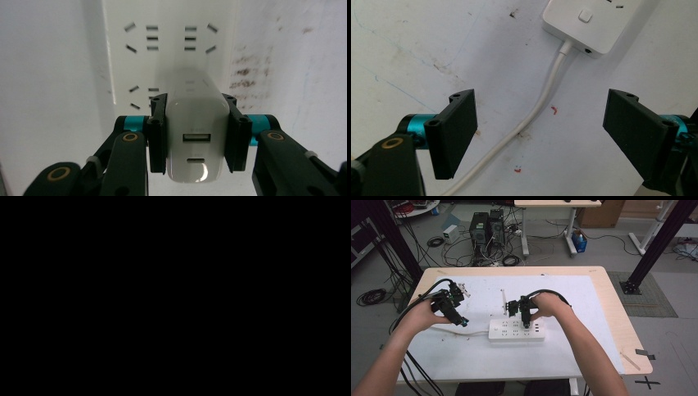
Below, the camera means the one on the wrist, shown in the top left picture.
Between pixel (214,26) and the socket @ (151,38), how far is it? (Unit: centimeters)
4.2 cm
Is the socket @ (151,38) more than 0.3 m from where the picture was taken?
no
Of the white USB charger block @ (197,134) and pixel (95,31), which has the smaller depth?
the white USB charger block @ (197,134)
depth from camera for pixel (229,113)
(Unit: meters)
0.086 m
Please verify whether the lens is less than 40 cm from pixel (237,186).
yes
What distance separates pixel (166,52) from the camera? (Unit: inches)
4.7 in
